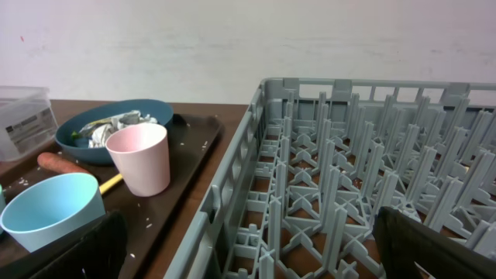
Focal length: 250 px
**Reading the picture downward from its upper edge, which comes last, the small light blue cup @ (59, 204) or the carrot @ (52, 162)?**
the small light blue cup

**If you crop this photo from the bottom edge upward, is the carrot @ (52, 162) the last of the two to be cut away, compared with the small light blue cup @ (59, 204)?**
yes

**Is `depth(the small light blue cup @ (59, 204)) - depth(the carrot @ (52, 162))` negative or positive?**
negative

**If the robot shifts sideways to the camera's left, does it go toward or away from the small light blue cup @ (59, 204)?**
toward

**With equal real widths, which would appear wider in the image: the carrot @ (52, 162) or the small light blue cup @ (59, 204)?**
the small light blue cup

